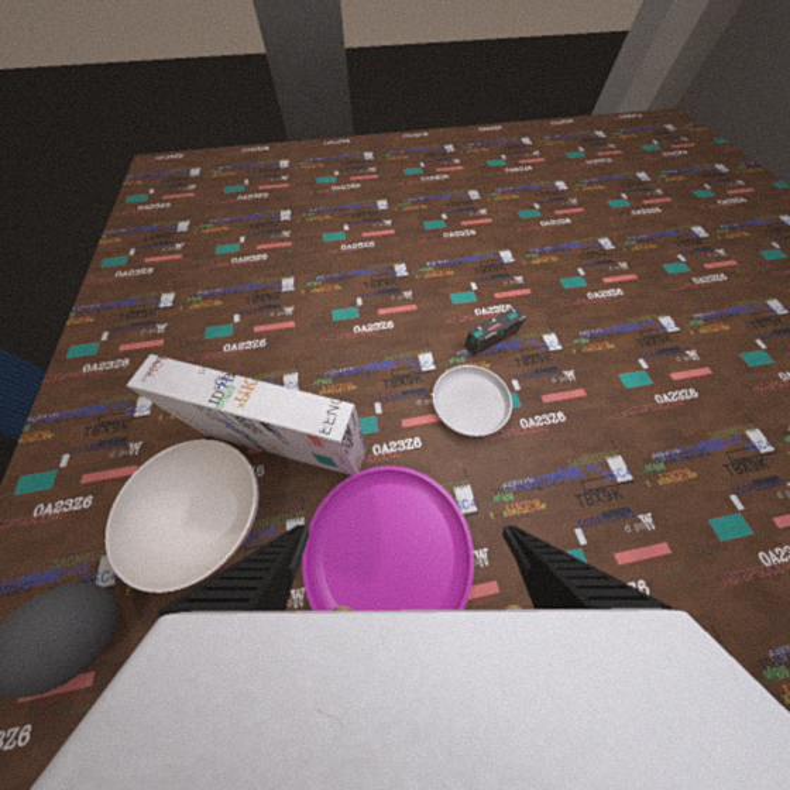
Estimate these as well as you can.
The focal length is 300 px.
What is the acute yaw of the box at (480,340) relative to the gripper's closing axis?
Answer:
32°.
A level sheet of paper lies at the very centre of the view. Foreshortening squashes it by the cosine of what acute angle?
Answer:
27°.
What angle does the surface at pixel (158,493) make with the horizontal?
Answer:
47°.
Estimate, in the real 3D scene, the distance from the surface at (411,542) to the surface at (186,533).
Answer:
21.2 centimeters.
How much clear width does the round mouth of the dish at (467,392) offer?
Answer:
8.5 centimeters.
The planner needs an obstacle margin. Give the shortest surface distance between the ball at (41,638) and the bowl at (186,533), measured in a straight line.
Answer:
2.1 centimeters.
